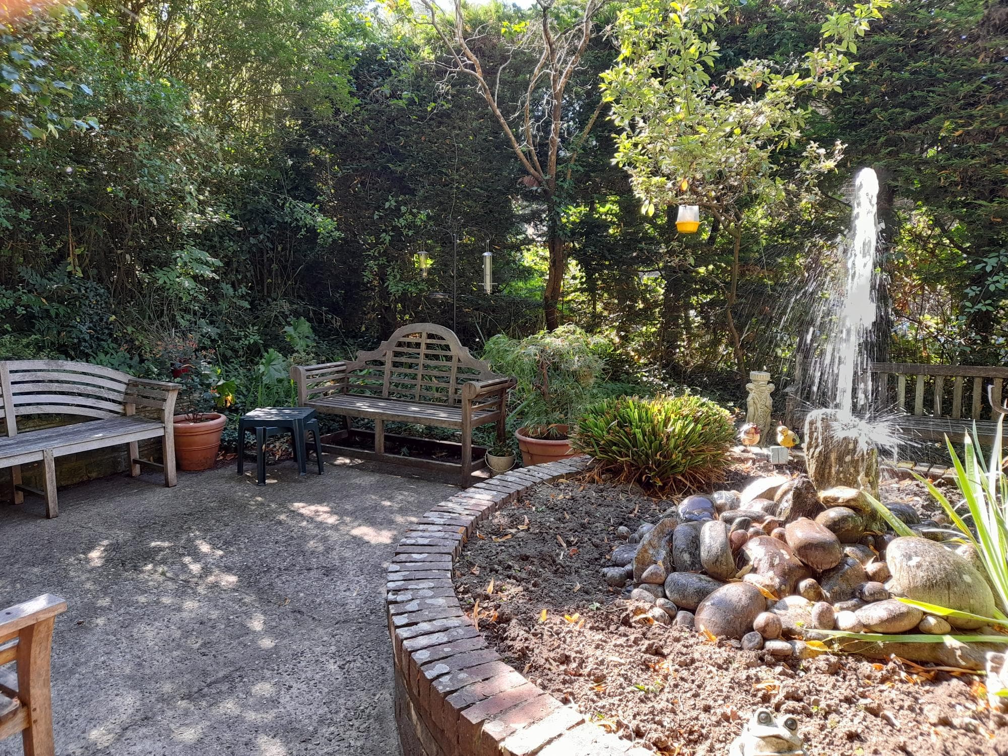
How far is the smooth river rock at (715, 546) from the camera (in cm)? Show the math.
Opposite edges: (709, 521), (722, 581)
True size ≈ 20.5 cm
Size in the image = √((722 - 709)² + (581 - 521)²) = 61 px
Focal length ≈ 640 px
Depth = focal length × true size / size in the image = 640 × 20.5 / 61 = 215.1 cm
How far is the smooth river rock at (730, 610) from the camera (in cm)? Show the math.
Opposite edges: (696, 609), (765, 609)
True size ≈ 20.3 cm
Size in the image = 765 - 696 = 69 px
Depth = focal length × true size / size in the image = 640 × 20.3 / 69 = 188.3 cm
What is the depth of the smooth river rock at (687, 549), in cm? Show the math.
Opposite edges: (687, 522), (687, 571)
True size ≈ 17.3 cm
Size in the image = 571 - 522 = 49 px
Depth = focal length × true size / size in the image = 640 × 17.3 / 49 = 226.0 cm
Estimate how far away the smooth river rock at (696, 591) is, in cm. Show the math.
Opposite edges: (664, 586), (722, 586)
True size ≈ 18.9 cm
Size in the image = 722 - 664 = 58 px
Depth = focal length × true size / size in the image = 640 × 18.9 / 58 = 208.6 cm
